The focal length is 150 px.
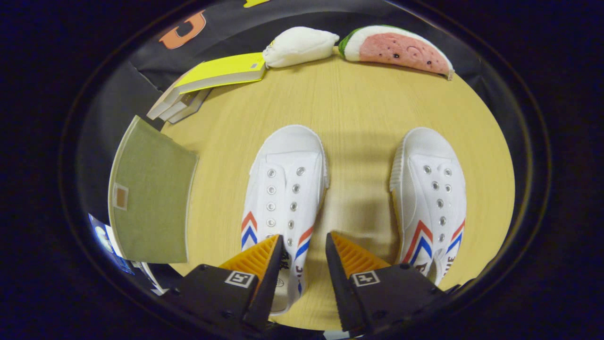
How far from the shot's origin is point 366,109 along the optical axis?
20.0 centimetres

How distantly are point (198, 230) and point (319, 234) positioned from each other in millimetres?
214

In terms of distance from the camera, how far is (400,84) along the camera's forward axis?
204 millimetres

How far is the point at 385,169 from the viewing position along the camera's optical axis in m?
0.159

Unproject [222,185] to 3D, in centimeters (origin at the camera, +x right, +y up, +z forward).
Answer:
(-13.7, -2.2, 22.0)

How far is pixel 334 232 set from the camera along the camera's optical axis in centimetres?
14.9

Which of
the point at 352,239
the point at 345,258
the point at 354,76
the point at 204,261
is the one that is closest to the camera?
the point at 345,258

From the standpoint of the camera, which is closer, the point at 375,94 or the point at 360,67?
the point at 375,94

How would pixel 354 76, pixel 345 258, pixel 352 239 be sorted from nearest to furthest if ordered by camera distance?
pixel 345 258 → pixel 352 239 → pixel 354 76

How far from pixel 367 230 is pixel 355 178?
0.068m

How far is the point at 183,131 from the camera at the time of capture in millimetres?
321

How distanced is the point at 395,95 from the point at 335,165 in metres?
0.190

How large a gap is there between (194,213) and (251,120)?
0.228m

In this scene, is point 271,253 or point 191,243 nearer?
point 271,253

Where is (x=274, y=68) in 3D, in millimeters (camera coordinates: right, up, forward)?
(-88, 336, 316)

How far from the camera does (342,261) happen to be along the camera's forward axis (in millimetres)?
89

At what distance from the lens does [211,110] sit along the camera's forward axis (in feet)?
1.041

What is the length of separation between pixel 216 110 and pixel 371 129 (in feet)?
1.199

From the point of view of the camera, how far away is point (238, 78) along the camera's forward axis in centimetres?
27.2

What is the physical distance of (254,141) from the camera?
0.770ft

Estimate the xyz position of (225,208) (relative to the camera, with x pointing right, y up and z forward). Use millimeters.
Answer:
(-123, -61, 201)

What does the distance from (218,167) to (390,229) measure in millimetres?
277
